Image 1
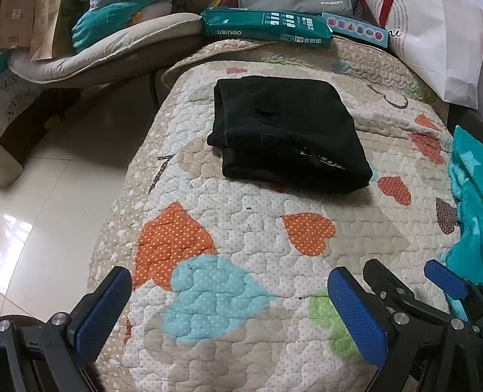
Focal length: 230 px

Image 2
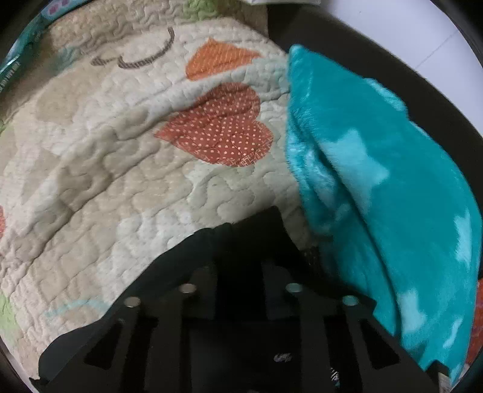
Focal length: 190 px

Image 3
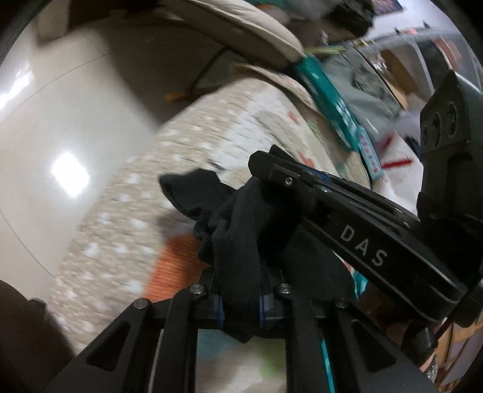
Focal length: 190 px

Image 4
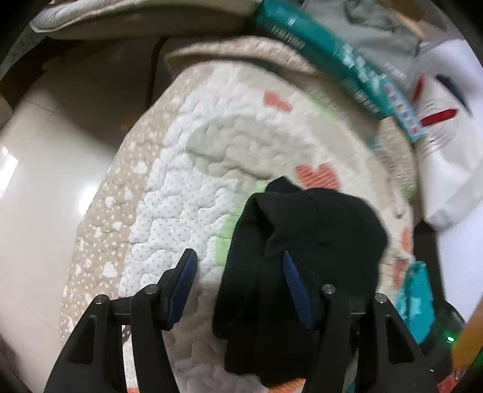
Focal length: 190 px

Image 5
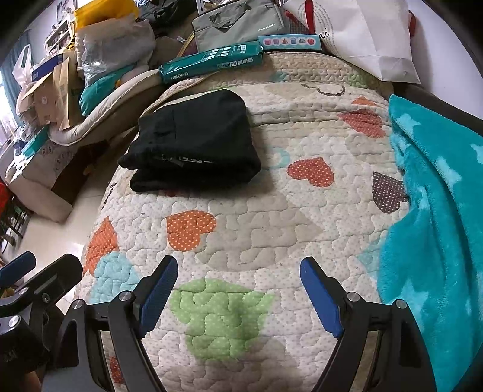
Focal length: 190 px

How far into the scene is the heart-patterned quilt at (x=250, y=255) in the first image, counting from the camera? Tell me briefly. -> Estimated at 22.2 cm.
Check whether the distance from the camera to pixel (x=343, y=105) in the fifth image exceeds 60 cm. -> No.
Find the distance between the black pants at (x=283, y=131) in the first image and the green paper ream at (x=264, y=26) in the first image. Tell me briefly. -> About 41.1 cm.
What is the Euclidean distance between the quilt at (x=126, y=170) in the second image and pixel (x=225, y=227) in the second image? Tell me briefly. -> ~9.0 cm
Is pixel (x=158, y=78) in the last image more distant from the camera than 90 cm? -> No.
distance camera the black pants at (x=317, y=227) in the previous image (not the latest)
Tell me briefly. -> 14.0 cm from the camera.
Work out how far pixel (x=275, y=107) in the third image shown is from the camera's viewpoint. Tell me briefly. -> Close to 34.8 cm.
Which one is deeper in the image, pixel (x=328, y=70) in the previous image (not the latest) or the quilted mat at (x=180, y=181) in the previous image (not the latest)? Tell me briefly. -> Pixel (x=328, y=70) in the previous image (not the latest) is the farther one.
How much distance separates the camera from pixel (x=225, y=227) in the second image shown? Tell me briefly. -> 13.6 cm from the camera.
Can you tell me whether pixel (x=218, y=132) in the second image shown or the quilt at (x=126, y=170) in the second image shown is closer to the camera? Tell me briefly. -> The quilt at (x=126, y=170) in the second image shown is nearer.
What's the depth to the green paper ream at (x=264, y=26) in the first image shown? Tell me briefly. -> It's 45.2 cm away.
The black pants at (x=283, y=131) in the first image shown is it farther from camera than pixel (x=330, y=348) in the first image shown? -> Yes.
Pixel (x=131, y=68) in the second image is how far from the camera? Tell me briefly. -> About 13.9 cm.
